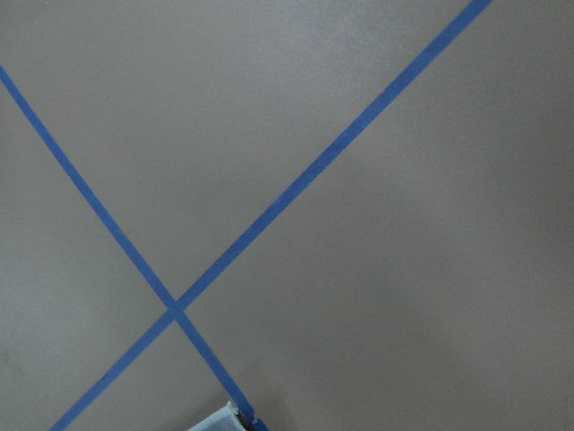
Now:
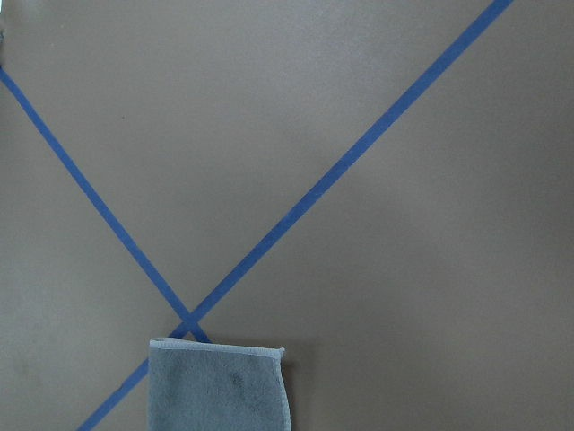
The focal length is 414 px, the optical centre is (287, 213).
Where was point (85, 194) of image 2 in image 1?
[70, 177]
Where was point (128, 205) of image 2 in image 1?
[114, 188]
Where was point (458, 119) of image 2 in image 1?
[458, 100]
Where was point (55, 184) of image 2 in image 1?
[39, 167]
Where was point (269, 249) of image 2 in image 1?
[258, 235]
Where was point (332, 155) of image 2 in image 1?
[325, 138]
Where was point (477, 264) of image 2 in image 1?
[475, 252]
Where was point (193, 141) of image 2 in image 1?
[181, 122]
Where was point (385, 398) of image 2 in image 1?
[376, 391]
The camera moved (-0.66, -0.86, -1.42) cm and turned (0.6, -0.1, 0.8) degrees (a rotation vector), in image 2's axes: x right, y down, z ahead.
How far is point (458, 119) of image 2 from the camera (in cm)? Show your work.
In image 1: (458, 100)
Lens distortion: small
With the camera's turn undone = (458, 100) rotated by (-0.6, 0.1, -0.8) degrees = (457, 102)
Parallax in y = 102 − 119 = -17 px
Pixels from centre = 102 − 213 = -111 px
Depth = (focal length × move down − pixels from centre × move ahead) / parallax = (414 × (-0.86) − (-111) × (-1.42)) / (-17) = (-356.04 − 157.62) / (-17) = -513.66 / (-17) = 30.2 cm
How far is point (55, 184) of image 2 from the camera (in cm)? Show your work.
In image 1: (39, 167)
Lens distortion: small
With the camera's turn undone = (39, 167) rotated by (-0.6, 0.1, -0.8) degrees = (40, 175)
Parallax in x = 40 − 55 = -15 px
Pixels from centre = 40 − 287 = -247 px
Depth = (focal length × move right − pixels from centre × move ahead) / parallax = (414 × (-0.66) − (-247) × (-1.42)) / (-15) = (-273.24 − 350.74) / (-15) = -623.98 / (-15) = 41.6 cm
